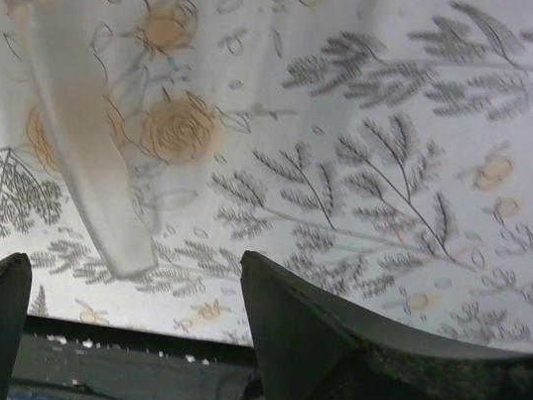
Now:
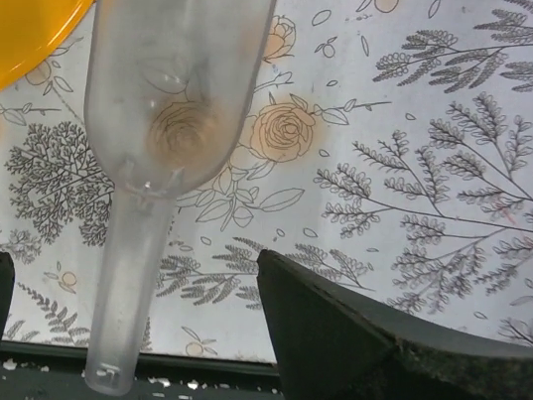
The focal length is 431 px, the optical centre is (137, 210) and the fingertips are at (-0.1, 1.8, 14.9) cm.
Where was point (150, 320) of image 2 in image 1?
[44, 291]
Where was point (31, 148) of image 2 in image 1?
out of view
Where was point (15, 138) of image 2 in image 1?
out of view
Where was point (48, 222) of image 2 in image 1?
out of view
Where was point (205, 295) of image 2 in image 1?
[97, 276]
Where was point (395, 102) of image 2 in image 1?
[304, 113]
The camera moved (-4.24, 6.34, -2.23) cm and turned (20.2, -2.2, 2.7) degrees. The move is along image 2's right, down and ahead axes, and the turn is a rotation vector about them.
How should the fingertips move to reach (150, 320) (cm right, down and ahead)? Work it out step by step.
Same point in image 1: (44, 291)
Lens distortion: small
Without the rotation = (44, 291) rotated by (-20.2, 2.2, -2.7) degrees = (57, 471)
Parallax in y = 471 - 320 = 151 px
Pixels from centre = 471 - 210 = 261 px
Depth = (focal length × move down - pixels from centre × move ahead) / parallax = (431 × 6.34 - 261 × (-2.23)) / 151 = (2732.54 - (-582.03)) / 151 = 3314.57 / 151 = 22.0 cm
Right of the camera = (x - centre x) × depth / focal length = (150 - 137) × 22.0 / 431 = 0.7 cm
Down from the camera = (y - centre y) × depth / focal length = (320 - 210) × 22.0 / 431 = 5.6 cm
Offset = (right, down, depth) - fingertips = (0.7, 5.6, 22.0) - (-0.1, 1.8, 14.9) = (0.8, 3.8, 7.1) cm
Would the fingertips close on that exact spot? no
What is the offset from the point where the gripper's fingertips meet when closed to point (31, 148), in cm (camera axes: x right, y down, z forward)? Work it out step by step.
Same point in image 1: out of view, so can't triangulate
Estimated depth ≈ 20.8 cm
Right of the camera = (x - centre x) × depth / focal length = (31 - 137) × 20.8 / 431 = -5.1 cm
Down from the camera = (y - centre y) × depth / focal length = (148 - 210) × 20.8 / 431 = -3.0 cm
Offset = (right, down, depth) - fingertips = (-5.1, -3.0, 20.8) - (-0.1, 1.8, 14.9) = (-5.0, -4.8, 5.9) cm
Would the fingertips close on that exact spot? no
